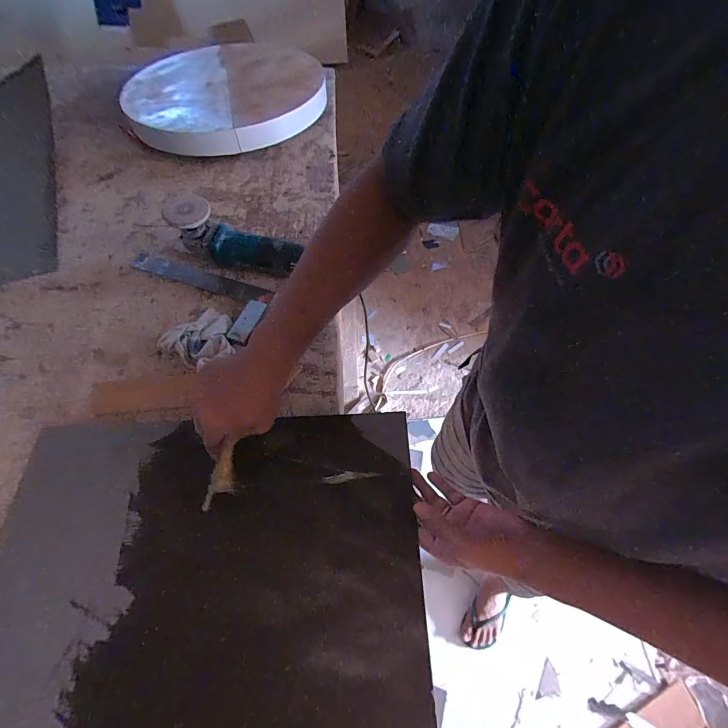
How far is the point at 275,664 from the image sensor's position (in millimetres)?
393

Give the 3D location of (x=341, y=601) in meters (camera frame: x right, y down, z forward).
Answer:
(-0.025, 0.271, 0.414)

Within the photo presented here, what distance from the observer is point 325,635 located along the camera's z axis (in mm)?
401

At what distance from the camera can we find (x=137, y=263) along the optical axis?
694mm

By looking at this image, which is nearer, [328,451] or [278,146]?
[328,451]

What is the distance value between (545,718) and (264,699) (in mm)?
1045

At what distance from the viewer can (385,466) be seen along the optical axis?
48.8 cm

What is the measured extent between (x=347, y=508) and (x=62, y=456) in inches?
16.46

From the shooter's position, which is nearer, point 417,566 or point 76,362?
point 417,566

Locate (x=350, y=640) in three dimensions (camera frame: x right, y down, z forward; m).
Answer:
(-0.014, 0.301, 0.396)

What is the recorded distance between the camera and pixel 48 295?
0.668m

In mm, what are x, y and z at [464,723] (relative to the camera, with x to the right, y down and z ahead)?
(272, 969, 980)

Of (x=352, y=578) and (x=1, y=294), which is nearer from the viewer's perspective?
(x=352, y=578)

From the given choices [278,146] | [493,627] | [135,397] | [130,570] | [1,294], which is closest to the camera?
[130,570]

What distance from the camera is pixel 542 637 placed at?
107.0 cm

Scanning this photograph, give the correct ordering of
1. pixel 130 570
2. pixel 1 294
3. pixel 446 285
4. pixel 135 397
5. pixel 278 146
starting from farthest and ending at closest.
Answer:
pixel 446 285 > pixel 278 146 > pixel 1 294 > pixel 135 397 > pixel 130 570

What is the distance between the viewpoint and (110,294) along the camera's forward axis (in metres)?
0.670

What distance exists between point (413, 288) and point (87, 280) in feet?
4.269

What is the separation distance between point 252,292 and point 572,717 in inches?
53.98

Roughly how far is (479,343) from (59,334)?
54.86 inches

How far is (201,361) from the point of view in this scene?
578 mm

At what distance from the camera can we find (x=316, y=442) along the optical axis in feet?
1.635

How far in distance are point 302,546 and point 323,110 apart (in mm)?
936
